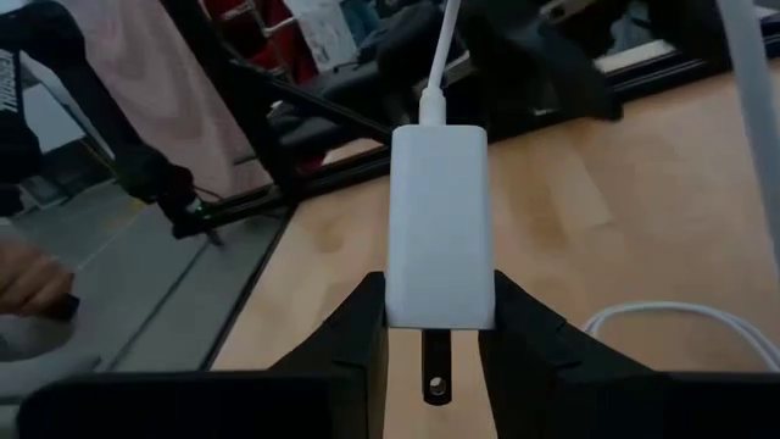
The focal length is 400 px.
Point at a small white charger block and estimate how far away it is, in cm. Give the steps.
Pixel: (440, 294)
Opposite edges: (439, 126), (439, 328)
Span in the image = 328 − 126 = 202 px
True span ≈ 4.5 cm
Distance = focal length × true span ÷ span in the image = 400 × 4.5 ÷ 202 = 8.9 cm
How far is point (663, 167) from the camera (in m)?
0.38
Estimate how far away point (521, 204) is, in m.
0.42
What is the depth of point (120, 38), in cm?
183.5
